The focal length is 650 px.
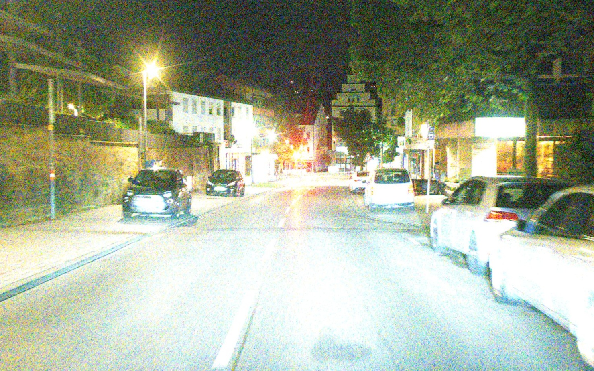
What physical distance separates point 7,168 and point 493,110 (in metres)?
17.1

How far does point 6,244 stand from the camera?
1289 cm

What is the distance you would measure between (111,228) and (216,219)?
177 inches

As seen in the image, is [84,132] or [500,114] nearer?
[500,114]

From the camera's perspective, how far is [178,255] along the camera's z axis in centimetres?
1200

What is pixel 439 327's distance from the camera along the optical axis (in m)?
6.41

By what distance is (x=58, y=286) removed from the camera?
29.5 ft

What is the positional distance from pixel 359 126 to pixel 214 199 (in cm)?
2426

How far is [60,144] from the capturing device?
20.8 m

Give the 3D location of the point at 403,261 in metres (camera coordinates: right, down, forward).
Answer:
(1.81, 1.23, 11.00)

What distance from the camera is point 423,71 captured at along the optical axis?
2081cm

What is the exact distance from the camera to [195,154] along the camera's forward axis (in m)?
45.0

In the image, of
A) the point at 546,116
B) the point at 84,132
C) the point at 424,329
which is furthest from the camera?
the point at 84,132

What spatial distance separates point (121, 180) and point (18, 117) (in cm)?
879

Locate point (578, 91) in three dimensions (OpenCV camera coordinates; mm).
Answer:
(12353, -3908, 27845)

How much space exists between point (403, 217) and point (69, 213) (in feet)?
35.5

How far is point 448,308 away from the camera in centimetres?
730

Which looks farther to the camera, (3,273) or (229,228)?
(229,228)

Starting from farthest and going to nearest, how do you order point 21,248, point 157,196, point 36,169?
point 157,196 > point 36,169 > point 21,248

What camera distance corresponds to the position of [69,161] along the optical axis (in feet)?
70.9

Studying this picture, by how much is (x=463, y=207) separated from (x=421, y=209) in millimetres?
14698

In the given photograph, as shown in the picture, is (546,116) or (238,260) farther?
(546,116)

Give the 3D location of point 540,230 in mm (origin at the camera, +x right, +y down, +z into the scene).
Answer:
(2600, 461, 6837)
